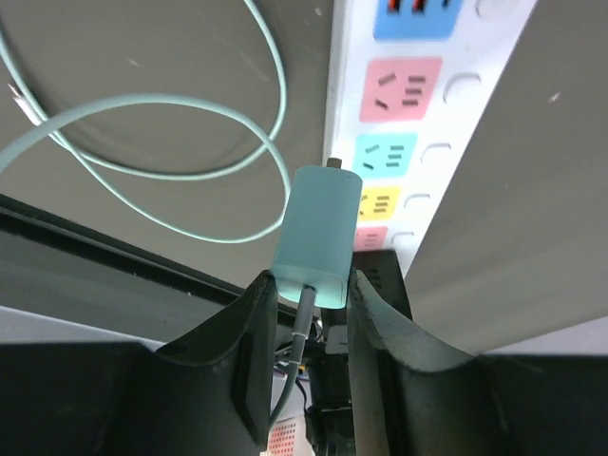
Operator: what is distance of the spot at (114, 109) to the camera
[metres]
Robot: The camera is 0.202 m from the spot at (114, 109).
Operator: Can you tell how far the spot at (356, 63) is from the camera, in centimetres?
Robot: Roughly 16.2 cm from the viewpoint.
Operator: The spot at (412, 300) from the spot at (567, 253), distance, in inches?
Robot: Just about 6.8 in.
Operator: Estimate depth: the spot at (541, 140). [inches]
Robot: Looks like 10.0 in.
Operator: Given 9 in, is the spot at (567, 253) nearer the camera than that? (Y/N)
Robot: N.
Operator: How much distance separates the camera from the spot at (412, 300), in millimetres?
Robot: Roughly 448 mm from the viewpoint.
